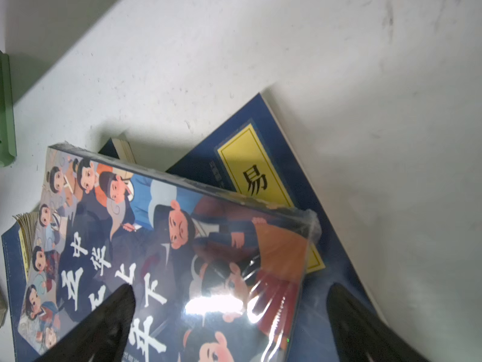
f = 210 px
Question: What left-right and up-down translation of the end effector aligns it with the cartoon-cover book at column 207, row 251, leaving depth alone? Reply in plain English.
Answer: I'd say 1.2cm left and 0.0cm up.

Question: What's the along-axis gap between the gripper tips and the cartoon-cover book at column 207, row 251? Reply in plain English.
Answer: The cartoon-cover book at column 207, row 251 is 2.4cm ahead.

